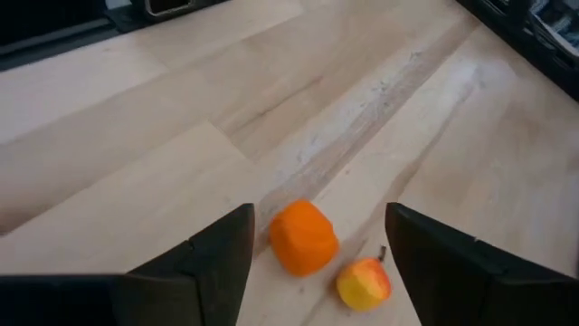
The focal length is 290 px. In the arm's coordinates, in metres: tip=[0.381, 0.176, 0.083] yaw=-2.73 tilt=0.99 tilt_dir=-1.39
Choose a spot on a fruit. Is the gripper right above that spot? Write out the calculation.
Fruit: at (302, 236)
Going straight down, the gripper lands at: (263, 268)
Offset right in the image ~ 0.011 m
Offset up in the image ~ 0.008 m
Image right, in the arm's axes = (cos(yaw), sin(yaw)) = (cos(-2.73), sin(-2.73)) = (-0.916, -0.400)
Image up, in the arm's axes = (-sin(yaw), cos(yaw)) = (0.400, -0.916)
Move = offset right * image right + offset up * image up = 0.011 * (-0.916, -0.400) + 0.008 * (0.400, -0.916) = (-0.007, -0.012) m
Target = tip + move = (0.381, 0.176) + (-0.007, -0.012) = (0.374, 0.164) m
Distance to move = sqrt((-0.007)**2 + (-0.012)**2) = 0.014 m
Lined up (within 0.02 m)? 0.014 < 0.02, so yes
